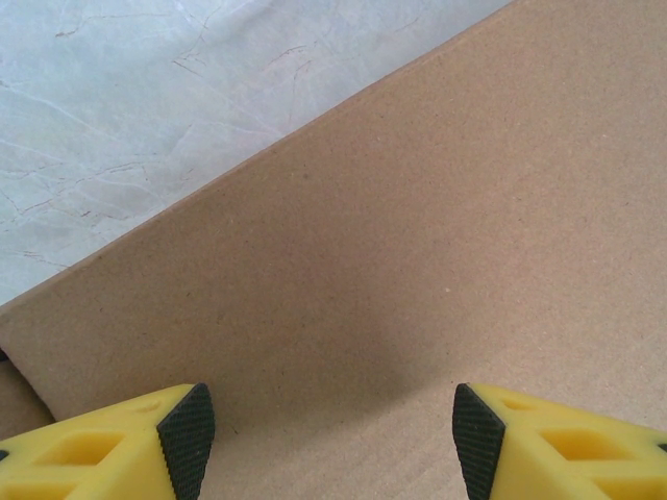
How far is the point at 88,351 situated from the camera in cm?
11.8

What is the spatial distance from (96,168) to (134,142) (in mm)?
15

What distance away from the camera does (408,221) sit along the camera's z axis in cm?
13.8

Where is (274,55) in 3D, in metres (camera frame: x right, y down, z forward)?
(-0.019, -0.070, 0.146)

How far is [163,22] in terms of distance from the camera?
137 millimetres

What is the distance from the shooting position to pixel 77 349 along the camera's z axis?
0.12 metres

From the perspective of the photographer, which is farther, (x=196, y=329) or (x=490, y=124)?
(x=490, y=124)

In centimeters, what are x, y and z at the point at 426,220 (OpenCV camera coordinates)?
(3.4, -1.1, 14.0)

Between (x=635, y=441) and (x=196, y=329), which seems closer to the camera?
(x=635, y=441)

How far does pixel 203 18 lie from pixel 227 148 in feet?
0.15

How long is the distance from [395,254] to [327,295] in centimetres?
2.7

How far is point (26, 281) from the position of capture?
0.417 ft

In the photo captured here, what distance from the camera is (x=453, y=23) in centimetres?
16.3

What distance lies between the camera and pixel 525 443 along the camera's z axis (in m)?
0.07

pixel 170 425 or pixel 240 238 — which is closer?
pixel 170 425

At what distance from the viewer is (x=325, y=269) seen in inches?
5.17

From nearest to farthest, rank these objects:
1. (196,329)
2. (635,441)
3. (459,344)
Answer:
(635,441) → (196,329) → (459,344)

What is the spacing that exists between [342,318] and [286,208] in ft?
0.13

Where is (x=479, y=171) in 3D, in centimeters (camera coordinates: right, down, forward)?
(5.4, -2.9, 14.6)

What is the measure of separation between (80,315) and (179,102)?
0.246 ft

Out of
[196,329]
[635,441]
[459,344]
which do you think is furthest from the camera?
[459,344]

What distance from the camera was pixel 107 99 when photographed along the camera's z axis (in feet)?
0.43
